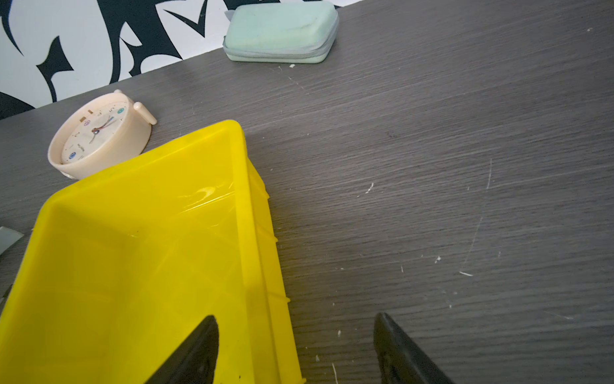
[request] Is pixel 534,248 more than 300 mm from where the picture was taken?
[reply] no
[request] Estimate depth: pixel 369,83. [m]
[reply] 0.260
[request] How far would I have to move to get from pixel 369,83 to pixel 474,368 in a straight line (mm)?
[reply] 250
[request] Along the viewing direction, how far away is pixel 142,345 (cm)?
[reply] 17.5
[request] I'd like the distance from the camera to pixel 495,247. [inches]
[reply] 6.1
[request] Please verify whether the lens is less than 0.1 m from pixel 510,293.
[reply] no
